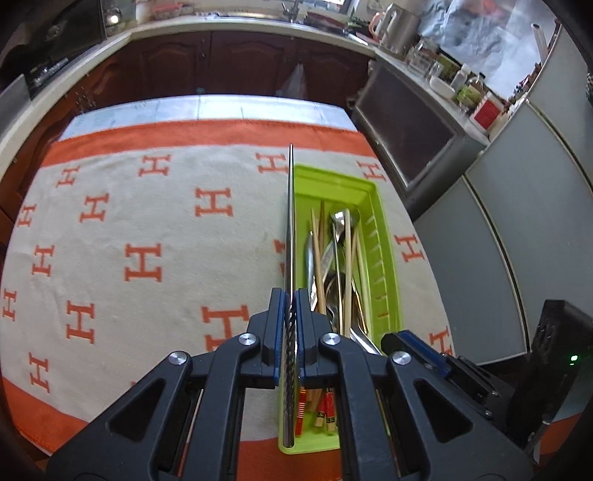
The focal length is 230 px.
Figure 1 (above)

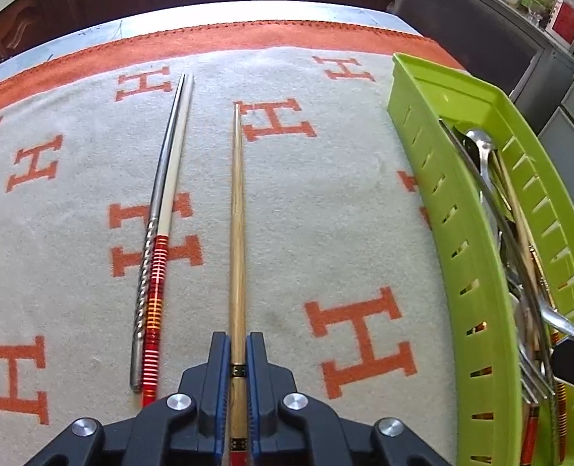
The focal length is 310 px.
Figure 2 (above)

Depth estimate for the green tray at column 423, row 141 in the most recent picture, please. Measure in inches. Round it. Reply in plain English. Maybe 7 inches.
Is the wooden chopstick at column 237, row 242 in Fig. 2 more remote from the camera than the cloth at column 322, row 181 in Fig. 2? No.
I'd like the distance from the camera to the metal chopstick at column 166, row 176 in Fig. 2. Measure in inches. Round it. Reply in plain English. Maybe 6 inches.
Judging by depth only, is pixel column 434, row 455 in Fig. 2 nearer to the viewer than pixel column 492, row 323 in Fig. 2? Yes.
